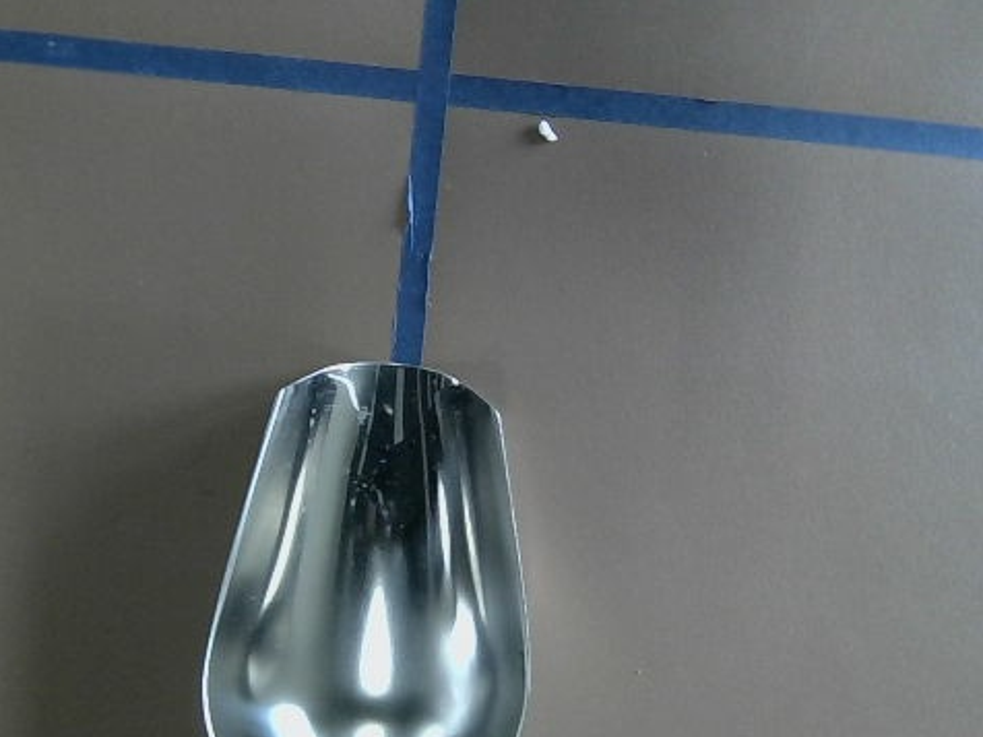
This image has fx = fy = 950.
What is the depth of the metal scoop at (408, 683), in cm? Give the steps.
Actual size ~ 9.8 cm
Opposite edges: (209, 643), (522, 706)
Apparent size = sqrt((522 - 209)**2 + (706 - 643)**2) = 319 px
Depth = focal length * actual size / apparent size = 950 * 9.8 / 319 = 29.2 cm
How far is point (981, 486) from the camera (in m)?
0.324
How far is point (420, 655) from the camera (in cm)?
29.8
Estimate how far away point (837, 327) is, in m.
0.318
